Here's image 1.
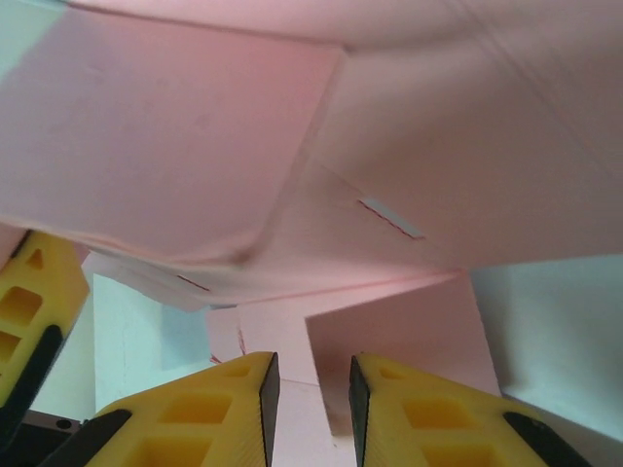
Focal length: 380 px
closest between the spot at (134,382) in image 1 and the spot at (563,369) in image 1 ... the spot at (563,369) in image 1
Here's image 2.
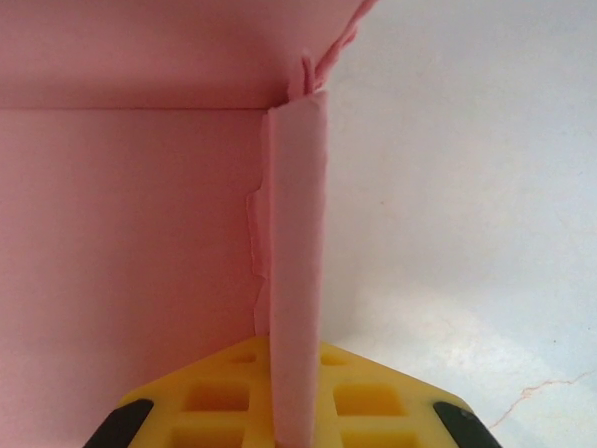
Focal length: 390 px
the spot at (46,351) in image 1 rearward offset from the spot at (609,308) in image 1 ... 3.2 cm
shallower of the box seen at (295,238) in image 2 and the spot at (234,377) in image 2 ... the box seen at (295,238) in image 2
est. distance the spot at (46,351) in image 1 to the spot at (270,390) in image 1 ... 8.1 cm
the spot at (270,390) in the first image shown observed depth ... 8.1 cm
